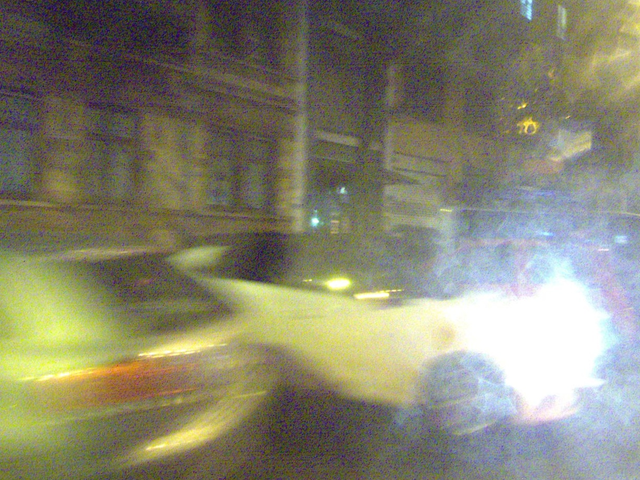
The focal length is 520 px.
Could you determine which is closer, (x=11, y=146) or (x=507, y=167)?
(x=11, y=146)

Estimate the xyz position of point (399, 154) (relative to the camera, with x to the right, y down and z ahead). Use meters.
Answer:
(2.70, -2.80, 17.67)

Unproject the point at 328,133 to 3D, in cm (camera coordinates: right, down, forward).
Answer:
(27, -307, 1562)

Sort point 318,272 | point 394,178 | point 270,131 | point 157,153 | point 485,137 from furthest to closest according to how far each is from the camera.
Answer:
point 485,137 > point 394,178 > point 270,131 > point 157,153 > point 318,272

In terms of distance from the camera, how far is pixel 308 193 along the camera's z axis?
1475 cm

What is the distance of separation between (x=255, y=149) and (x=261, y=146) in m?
0.26

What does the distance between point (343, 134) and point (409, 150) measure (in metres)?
2.92

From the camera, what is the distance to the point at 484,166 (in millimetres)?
21048

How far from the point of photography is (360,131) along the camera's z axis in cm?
1066

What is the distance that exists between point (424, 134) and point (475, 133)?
322 cm

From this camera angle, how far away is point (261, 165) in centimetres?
1525

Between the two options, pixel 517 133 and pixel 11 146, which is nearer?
pixel 11 146

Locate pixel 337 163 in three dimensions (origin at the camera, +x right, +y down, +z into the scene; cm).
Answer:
(53, -229, 1601)

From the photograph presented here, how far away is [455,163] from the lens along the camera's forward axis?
1963 cm

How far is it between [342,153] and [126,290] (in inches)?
550

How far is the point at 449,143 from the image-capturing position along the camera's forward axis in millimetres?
19297

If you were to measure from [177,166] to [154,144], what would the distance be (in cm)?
68

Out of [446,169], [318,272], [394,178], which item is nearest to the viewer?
[318,272]

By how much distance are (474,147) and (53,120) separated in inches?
606

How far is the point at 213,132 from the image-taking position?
14.3 m

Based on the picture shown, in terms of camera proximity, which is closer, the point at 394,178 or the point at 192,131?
the point at 192,131

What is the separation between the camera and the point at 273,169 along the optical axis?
46.2ft

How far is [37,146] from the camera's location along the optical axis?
1002cm
